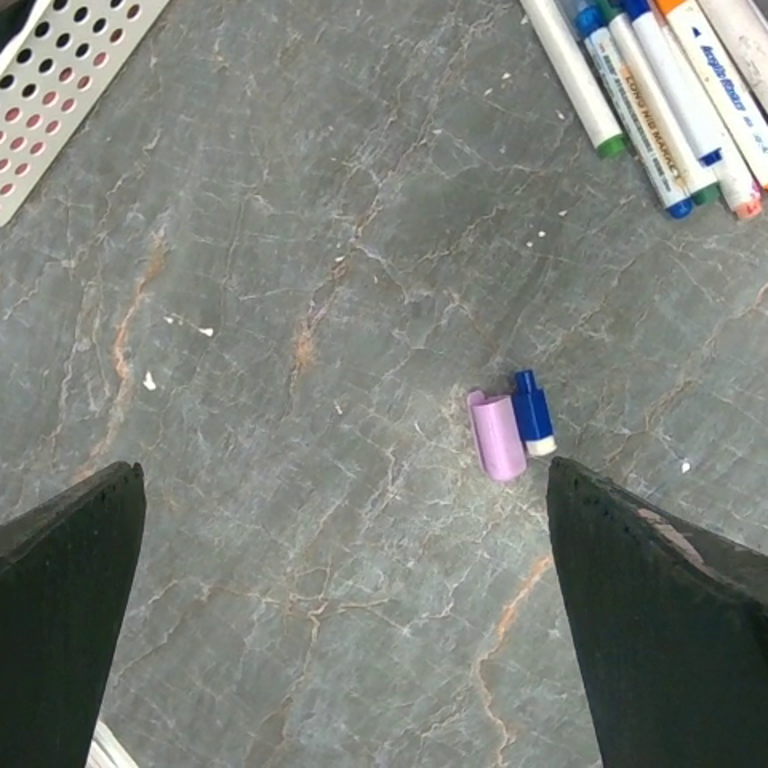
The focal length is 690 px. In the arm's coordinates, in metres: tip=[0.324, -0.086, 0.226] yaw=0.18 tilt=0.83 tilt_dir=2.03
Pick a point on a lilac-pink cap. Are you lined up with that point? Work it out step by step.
Lilac-pink cap: at (498, 444)
Going straight down, the gripper lands at: (464, 383)
Error right in the picture: about 0.019 m
Error up in the picture: about -0.028 m
Picture right, in the arm's axes = (cos(yaw), sin(yaw)) = (cos(0.18), sin(0.18)) = (0.984, 0.179)
Picture up, in the arm's axes = (-sin(yaw), cos(yaw)) = (-0.179, 0.984)
Move = error right * picture right + error up * picture up = 0.019 * (0.984, 0.179) + (-0.028) * (-0.179, 0.984) = (0.024, -0.024) m
Target = tip + move = (0.324, -0.086) + (0.024, -0.024) = (0.348, -0.110) m
Distance to move = sqrt(0.024^2 + (-0.024)^2) = 0.034 m
Lined up (within 0.02 m)? 0.034 >= 0.02, so no
